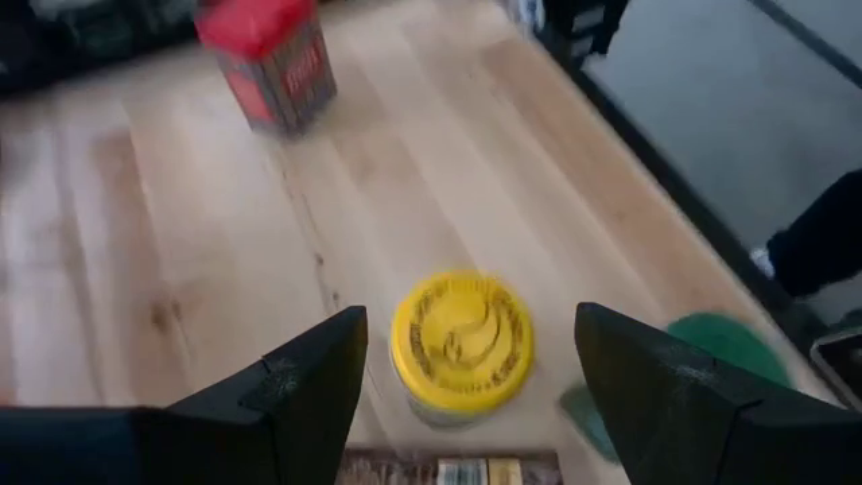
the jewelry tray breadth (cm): Not in view.
distance camera to the yellow-lidded jar (cm): 15
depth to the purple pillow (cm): No purple pillow in this image.
